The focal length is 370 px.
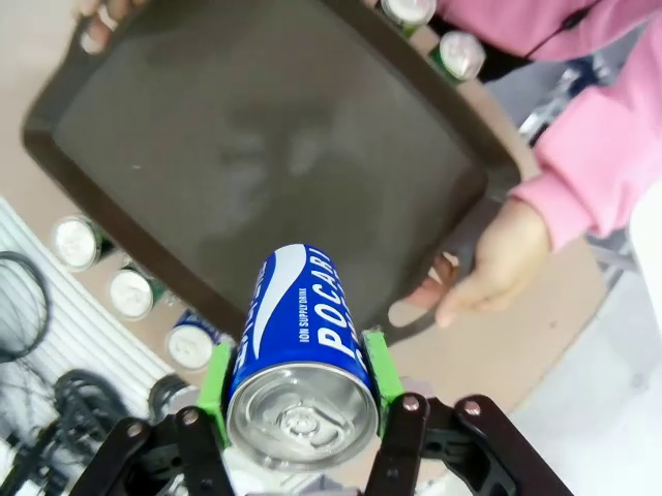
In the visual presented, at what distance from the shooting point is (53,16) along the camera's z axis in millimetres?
352

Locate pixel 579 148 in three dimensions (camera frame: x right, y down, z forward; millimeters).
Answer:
(199, -88, 245)

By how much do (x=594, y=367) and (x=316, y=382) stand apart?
1925 millimetres

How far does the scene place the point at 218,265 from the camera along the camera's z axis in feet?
1.064

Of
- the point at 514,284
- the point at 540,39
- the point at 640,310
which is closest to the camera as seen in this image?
the point at 514,284

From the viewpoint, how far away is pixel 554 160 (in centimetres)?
25.2

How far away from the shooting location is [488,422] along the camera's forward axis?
0.287 ft

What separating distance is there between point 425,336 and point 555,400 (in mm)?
1512

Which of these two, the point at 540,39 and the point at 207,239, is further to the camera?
the point at 540,39

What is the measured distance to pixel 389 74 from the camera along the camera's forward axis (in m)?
0.305

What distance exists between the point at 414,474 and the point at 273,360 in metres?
0.052

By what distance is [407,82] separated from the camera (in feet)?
1.011

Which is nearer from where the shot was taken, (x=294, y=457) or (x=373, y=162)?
(x=294, y=457)

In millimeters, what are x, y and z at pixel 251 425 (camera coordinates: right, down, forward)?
(-25, 52, 107)

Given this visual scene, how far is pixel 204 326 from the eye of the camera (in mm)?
346

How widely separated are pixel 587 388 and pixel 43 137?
6.597 ft

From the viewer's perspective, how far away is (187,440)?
0.274 ft

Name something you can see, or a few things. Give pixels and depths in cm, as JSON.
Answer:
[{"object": "can", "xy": [305, 341], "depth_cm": 11.4}, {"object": "tray", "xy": [258, 145], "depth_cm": 30.6}]
